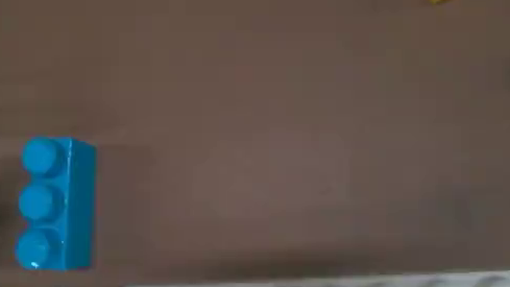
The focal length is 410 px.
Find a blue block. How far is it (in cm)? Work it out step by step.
Location: (57, 201)
Edges: (52, 269), (61, 138)
Span in pixels = √((61 − 52)² + (269 − 138)²) = 131 px
True span ≈ 9.2 cm
Distance = focal length × true span / span in pixels = 410 × 9.2 / 131 = 28.8 cm
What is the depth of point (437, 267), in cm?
26.6
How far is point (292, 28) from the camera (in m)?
0.31
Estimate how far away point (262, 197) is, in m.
0.29
